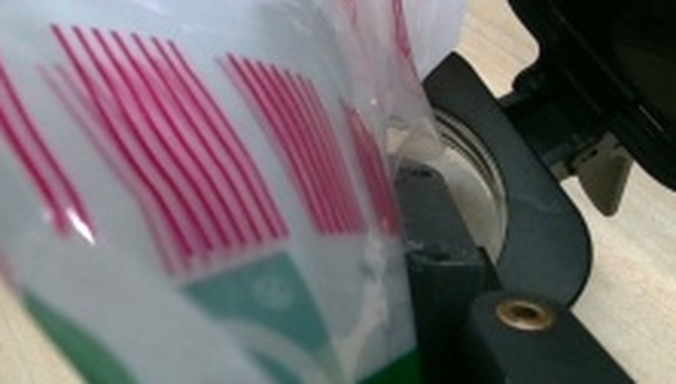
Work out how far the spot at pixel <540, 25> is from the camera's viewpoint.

about 0.138 m

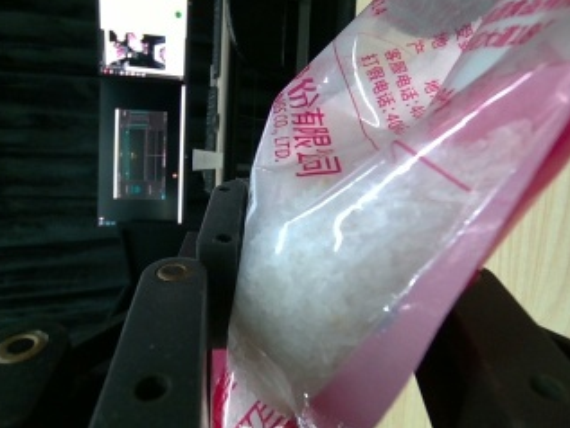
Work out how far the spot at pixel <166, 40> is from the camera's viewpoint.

about 1.788 m

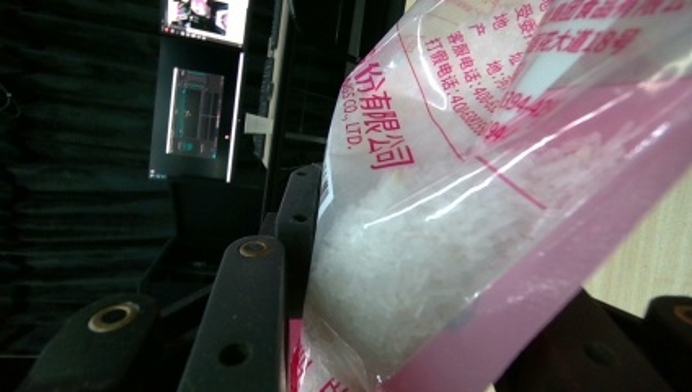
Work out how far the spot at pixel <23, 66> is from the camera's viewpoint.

about 1.886 m

